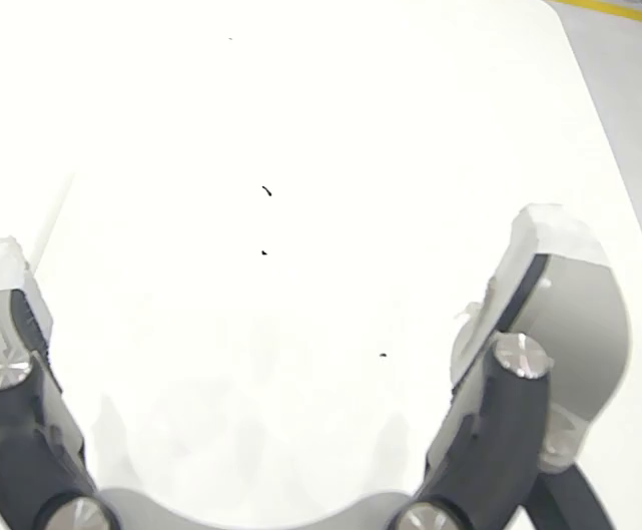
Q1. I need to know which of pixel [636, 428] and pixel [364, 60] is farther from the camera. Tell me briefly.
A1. Pixel [364, 60], by depth.

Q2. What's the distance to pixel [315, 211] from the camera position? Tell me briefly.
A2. The depth is 29.7 cm.

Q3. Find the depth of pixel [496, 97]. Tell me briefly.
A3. Roughly 38.8 cm.

